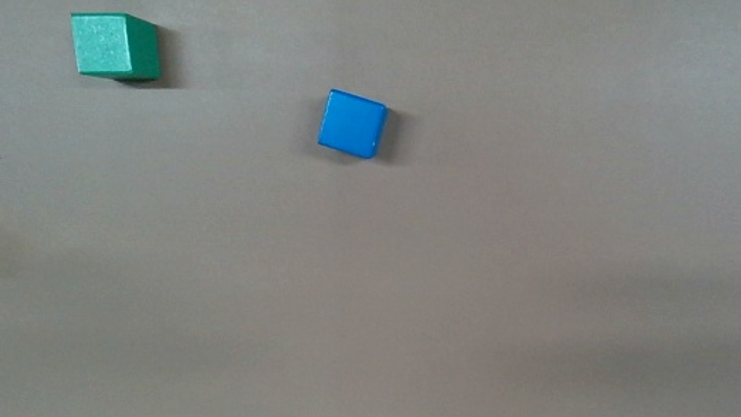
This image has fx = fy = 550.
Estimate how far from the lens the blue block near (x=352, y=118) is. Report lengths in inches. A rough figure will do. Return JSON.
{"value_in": 19}

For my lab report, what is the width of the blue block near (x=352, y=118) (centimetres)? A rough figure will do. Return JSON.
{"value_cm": 5}

